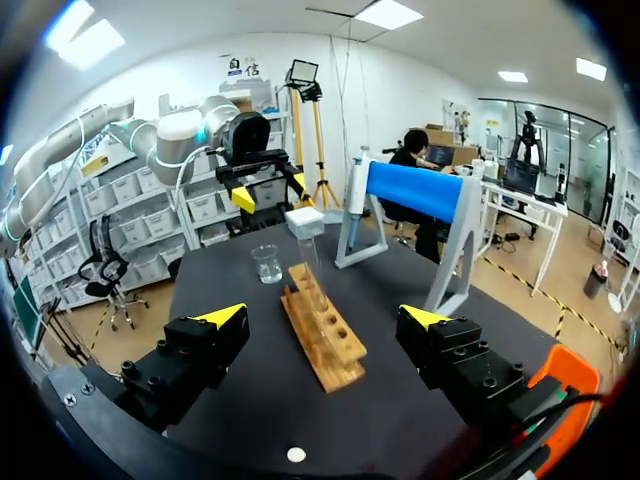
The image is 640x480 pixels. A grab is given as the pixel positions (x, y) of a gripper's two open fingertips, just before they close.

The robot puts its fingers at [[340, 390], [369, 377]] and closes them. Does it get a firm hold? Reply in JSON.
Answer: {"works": false, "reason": "misses"}

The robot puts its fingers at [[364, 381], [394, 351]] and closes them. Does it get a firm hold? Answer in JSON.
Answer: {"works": false, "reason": "misses"}

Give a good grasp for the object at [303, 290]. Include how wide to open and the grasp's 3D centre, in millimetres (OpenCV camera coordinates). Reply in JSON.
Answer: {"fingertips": [[293, 264], [323, 255]], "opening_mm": 43, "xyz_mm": [-20, 34, 274]}

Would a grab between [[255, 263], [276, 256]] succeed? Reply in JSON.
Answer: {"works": false, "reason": "too_narrow"}

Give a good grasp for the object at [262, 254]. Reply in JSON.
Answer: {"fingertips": [[251, 266], [283, 257]]}

